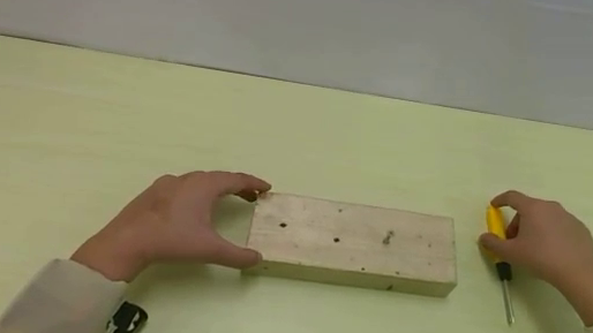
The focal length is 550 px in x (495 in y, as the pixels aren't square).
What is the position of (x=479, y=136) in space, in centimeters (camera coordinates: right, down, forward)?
(23.2, -4.1, 68.0)

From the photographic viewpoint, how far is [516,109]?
2.297ft

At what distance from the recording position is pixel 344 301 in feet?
1.75

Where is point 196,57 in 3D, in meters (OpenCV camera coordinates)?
(-0.120, -0.145, 0.668)

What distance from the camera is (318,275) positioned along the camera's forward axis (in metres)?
0.54

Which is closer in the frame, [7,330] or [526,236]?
[7,330]

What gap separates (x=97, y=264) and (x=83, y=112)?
0.817 feet

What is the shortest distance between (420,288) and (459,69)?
29.0 centimetres

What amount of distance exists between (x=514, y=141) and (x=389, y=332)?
1.055 feet

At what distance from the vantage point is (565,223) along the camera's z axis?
0.51 meters

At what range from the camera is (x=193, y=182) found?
0.51 metres

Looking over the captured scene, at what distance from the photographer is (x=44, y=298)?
0.41 metres

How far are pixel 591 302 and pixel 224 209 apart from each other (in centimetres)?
35.5

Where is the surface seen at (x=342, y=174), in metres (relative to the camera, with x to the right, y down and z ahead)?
(0.050, 0.009, 0.601)

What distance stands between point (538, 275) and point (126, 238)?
36.6 centimetres

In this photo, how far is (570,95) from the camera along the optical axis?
2.198 ft

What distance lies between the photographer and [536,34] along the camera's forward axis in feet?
1.95

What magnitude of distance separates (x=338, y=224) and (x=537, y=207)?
194mm

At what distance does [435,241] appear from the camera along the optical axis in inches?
21.61
